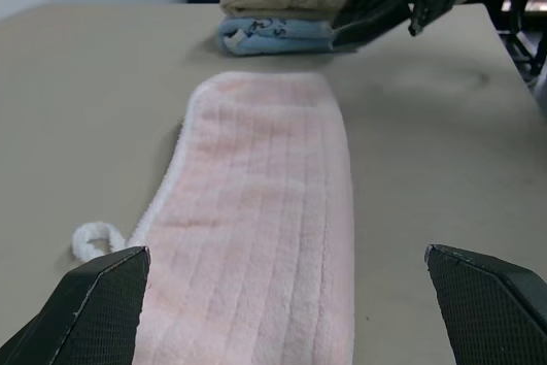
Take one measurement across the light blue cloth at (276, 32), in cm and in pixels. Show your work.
True size: about 3.8 cm
Opposite edges: (276, 19), (276, 53)
Apparent size = 53 - 19 = 34 px
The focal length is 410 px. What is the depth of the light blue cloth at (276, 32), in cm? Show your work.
Distance from the camera = focal length * true size / apparent size = 410 * 3.8 / 34 = 45.8 cm
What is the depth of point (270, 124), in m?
0.309
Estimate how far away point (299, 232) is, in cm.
20.6
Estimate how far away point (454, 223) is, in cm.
22.0
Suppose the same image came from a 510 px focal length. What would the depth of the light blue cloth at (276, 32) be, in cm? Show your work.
Distance from the camera = focal length * true size / apparent size = 510 * 3.8 / 34 = 57.0 cm
